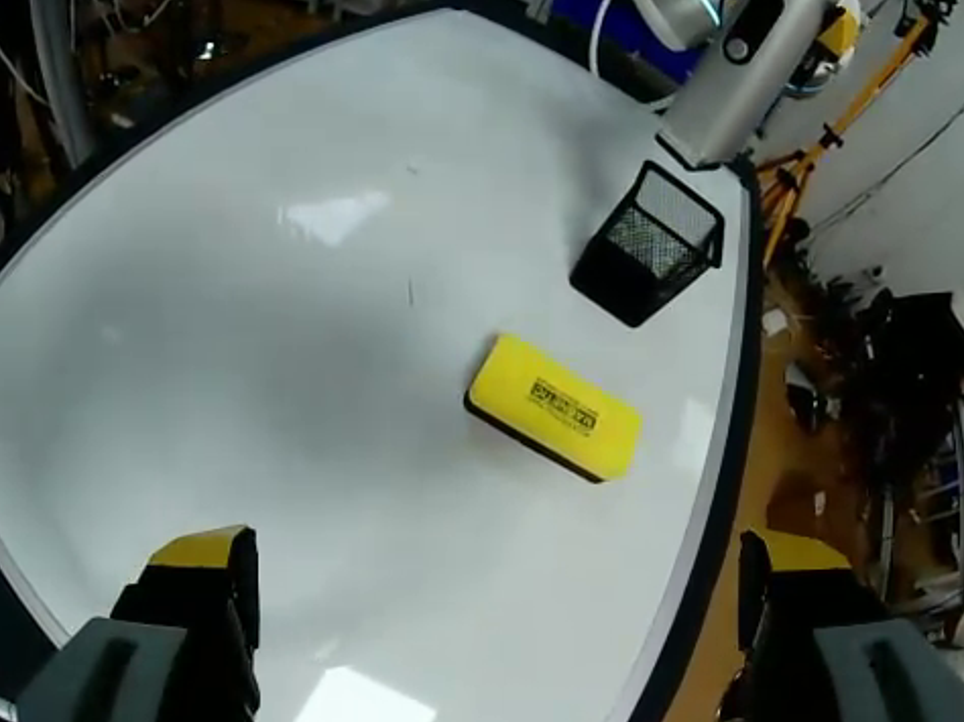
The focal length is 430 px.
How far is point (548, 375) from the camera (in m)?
0.276
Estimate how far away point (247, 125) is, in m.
0.308
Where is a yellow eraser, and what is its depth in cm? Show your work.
Location: (525, 393)
Endpoints: (482, 367), (632, 457)
Size in pixels = sqrt((632 - 482)^2 + (457 - 367)^2) = 175 px
Real size ≈ 11.5 cm
Depth = focal length * real size / size in pixels = 430 * 11.5 / 175 = 28.3 cm
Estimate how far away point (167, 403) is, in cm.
19.8
